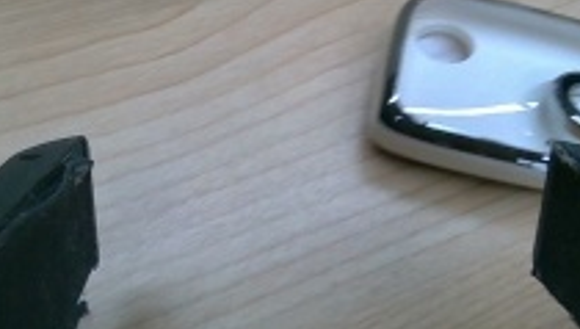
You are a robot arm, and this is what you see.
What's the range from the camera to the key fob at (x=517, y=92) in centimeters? 13.0 centimetres
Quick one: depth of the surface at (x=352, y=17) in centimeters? 15.2 centimetres
